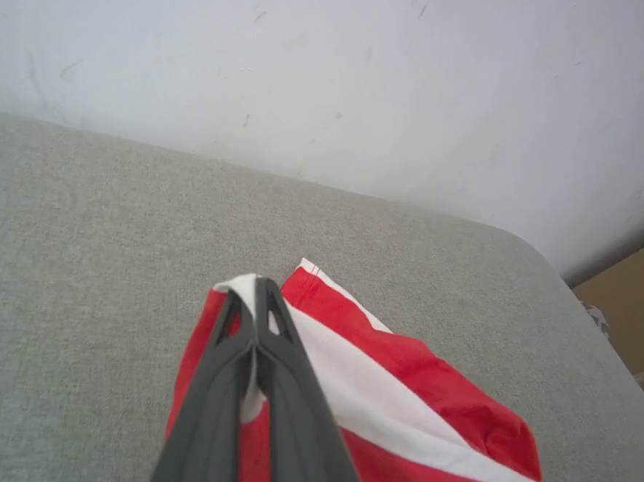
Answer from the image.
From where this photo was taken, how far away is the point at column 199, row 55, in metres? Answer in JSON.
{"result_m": 0.412}
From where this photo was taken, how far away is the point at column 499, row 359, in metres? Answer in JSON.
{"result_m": 0.378}
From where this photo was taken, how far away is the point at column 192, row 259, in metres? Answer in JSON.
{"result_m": 0.266}
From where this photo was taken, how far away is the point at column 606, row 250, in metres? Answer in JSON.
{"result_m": 1.056}
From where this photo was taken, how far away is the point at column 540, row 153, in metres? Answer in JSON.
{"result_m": 0.691}
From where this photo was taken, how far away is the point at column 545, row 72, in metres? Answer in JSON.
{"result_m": 0.553}
